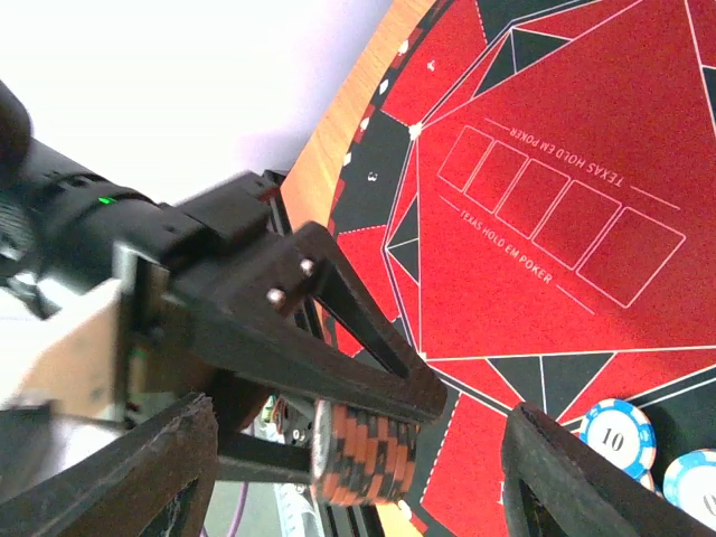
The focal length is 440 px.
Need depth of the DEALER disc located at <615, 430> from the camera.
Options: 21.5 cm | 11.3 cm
21.5 cm
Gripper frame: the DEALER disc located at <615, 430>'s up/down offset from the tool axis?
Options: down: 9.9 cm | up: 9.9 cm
down: 9.9 cm
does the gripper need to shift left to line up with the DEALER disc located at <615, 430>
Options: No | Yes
No
